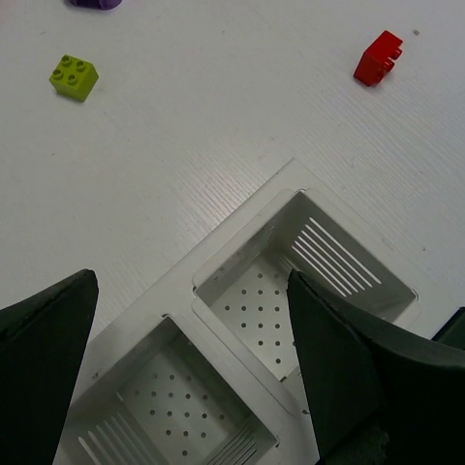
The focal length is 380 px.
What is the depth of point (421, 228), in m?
0.315
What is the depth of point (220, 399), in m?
0.266
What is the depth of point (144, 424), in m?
0.266
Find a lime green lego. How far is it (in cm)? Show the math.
Location: (75, 77)
Edge pixels: (64, 94), (83, 61)
Span in the image = sqrt((83 - 64)**2 + (94 - 61)**2) = 38 px
Real span ~ 3.7 cm
Depth = focal length * real span / span in the image = 380 * 3.7 / 38 = 37.0 cm
